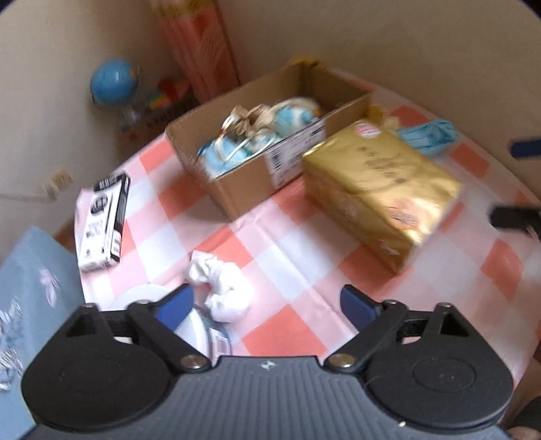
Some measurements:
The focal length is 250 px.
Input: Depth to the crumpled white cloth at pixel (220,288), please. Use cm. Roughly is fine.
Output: 20 cm.
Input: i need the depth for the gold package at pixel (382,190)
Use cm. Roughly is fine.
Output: 19 cm.
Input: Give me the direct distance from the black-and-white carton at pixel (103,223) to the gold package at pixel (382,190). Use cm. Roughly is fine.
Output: 34 cm.
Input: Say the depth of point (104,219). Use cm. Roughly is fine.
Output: 30 cm.
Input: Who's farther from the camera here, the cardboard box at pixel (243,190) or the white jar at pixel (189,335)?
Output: The cardboard box.
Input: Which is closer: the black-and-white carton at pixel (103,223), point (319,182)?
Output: Point (319,182).
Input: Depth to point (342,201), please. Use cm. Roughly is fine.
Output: 22 cm.
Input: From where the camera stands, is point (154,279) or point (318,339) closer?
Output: Point (318,339).
